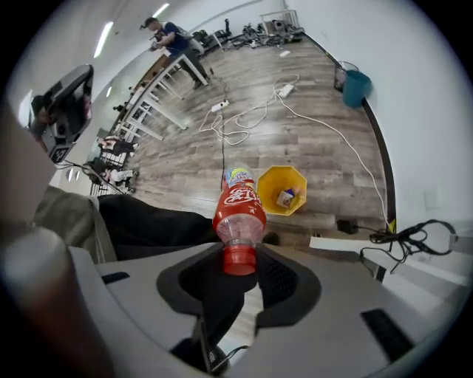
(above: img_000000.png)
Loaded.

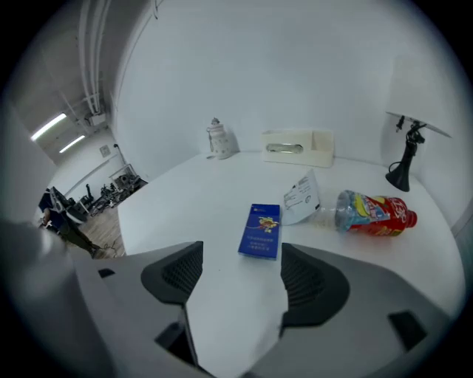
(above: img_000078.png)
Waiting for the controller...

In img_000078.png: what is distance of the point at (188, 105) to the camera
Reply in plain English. The distance between the lens and the point at (188, 105) is 54.2 cm.
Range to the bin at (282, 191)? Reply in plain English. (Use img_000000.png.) Seen from the camera, the bin at (282, 191) lies at a depth of 76.9 cm.
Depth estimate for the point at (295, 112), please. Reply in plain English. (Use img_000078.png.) The camera depth at the point at (295, 112) is 31.8 cm.
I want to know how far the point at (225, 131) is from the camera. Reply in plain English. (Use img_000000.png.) The estimated depth of the point at (225, 131) from the camera is 113.8 cm.
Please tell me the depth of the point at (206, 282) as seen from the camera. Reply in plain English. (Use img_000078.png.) The distance between the lens and the point at (206, 282) is 17.1 cm.
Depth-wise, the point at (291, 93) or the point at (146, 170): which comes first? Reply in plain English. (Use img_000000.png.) Comparing how far the point at (291, 93) and the point at (146, 170) are from the camera, the nearer is the point at (291, 93).
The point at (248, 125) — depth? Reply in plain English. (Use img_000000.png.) The range from the camera to the point at (248, 125) is 102.9 cm.
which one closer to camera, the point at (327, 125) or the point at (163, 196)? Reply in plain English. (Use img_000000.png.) Checking the point at (327, 125) against the point at (163, 196), the one with less depth is the point at (327, 125).
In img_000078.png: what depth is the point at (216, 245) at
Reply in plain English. The camera is separated from the point at (216, 245) by 23.0 cm.
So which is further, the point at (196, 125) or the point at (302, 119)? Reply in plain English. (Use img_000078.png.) Comparing the point at (196, 125) with the point at (302, 119), the object at greater depth is the point at (196, 125).
